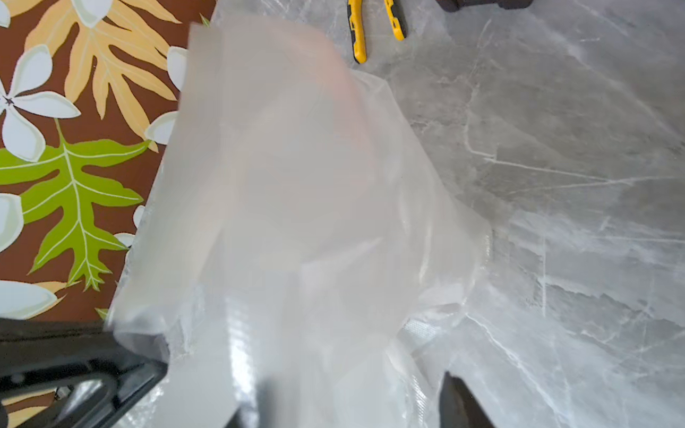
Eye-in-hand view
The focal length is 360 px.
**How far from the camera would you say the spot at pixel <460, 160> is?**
about 303 mm

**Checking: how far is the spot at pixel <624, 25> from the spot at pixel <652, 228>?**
about 143 mm

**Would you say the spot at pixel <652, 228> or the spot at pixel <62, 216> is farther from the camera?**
the spot at pixel <62, 216>

